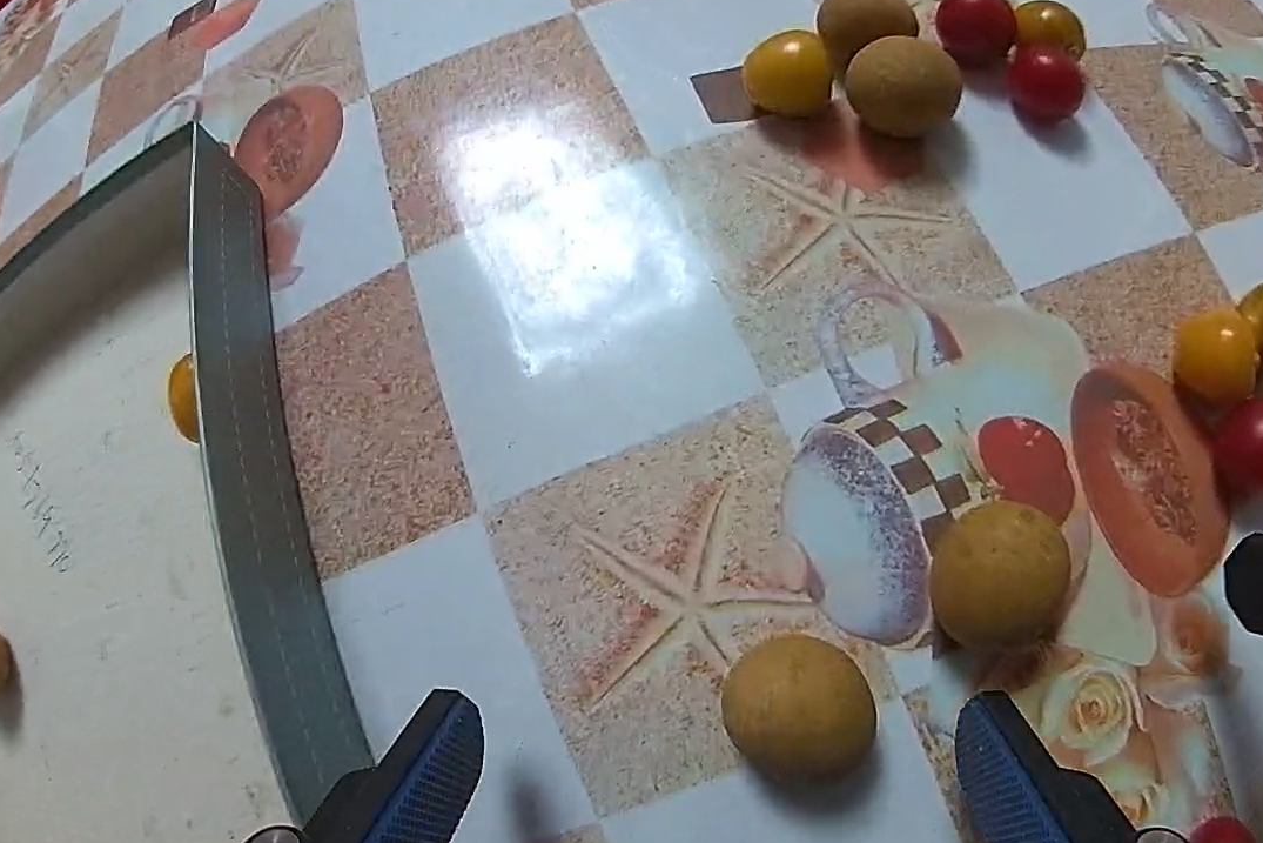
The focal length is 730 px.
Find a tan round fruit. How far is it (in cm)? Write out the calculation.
Pixel: (799, 701)
Edge pixels: (734, 742), (864, 677)
Apparent span = sqrt((864 - 734)^2 + (742 - 677)^2) = 145 px
Actual span: about 2.4 cm
Depth = focal length * actual span / apparent span = 730 * 2.4 / 145 = 12.1 cm
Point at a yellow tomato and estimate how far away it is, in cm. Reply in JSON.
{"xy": [1216, 346], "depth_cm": 12.7}
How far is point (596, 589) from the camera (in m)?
0.137
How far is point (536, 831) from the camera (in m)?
0.128
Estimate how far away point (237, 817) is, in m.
0.125
